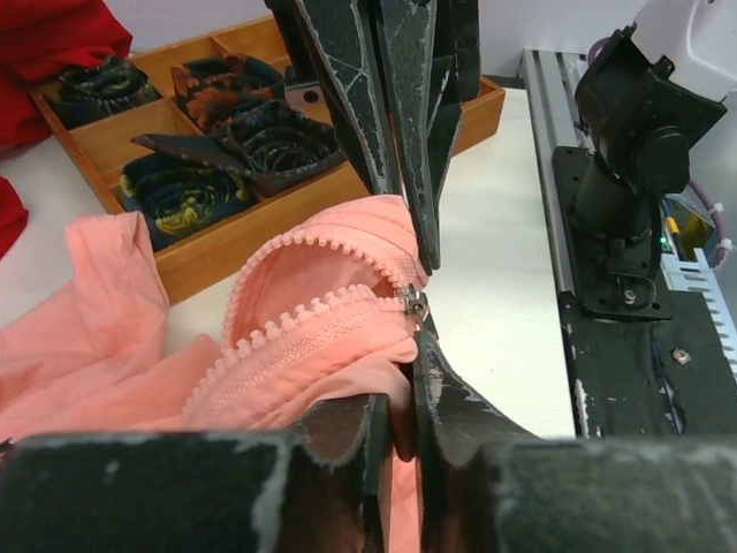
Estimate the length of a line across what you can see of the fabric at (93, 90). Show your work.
Physical span ~ 7.9 cm
Endpoints: (51, 106), (144, 73)
Apparent span = sqrt((144 - 51)**2 + (106 - 73)**2) = 99 px
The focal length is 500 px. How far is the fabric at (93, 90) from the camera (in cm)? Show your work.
Distance from the camera = focal length * physical span / apparent span = 500 * 7.9 / 99 = 39.9 cm
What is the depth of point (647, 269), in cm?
38.2
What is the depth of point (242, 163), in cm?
36.7
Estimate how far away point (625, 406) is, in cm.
32.4
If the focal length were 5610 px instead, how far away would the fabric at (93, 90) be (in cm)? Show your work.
Distance from the camera = focal length * physical span / apparent span = 5610 * 7.9 / 99 = 447.7 cm
